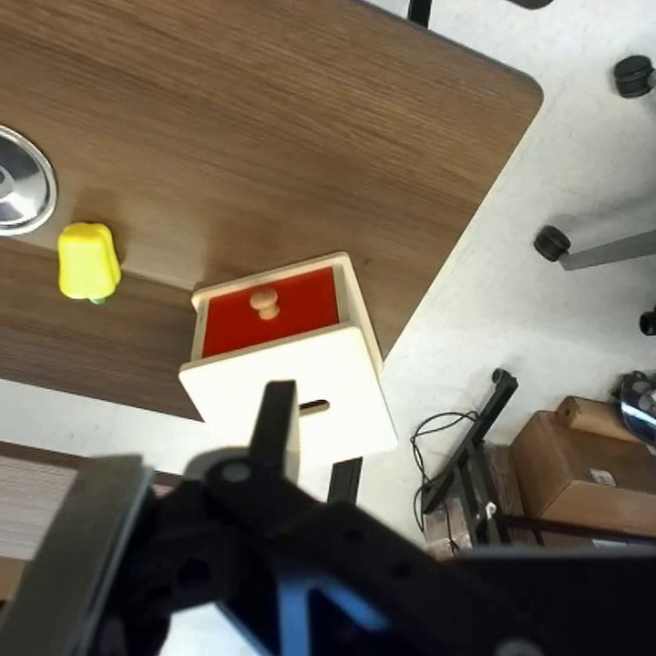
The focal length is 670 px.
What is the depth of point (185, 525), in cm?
10.7
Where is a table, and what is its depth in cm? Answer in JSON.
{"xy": [297, 137], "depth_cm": 52.3}
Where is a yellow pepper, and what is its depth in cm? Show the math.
Pixel: (87, 261)
Opposite edges: (87, 224), (91, 302)
Size in pixels = √((91 - 87)² + (302 - 224)²) = 78 px
Physical size ≈ 6.3 cm
Distance = focal length × physical size / size in pixels = 670 × 6.3 / 78 = 54.1 cm
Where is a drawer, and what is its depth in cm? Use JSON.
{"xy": [311, 305], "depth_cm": 55.3}
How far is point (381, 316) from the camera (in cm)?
64.4
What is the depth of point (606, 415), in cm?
192.3
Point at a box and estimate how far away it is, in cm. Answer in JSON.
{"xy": [338, 378], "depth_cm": 55.2}
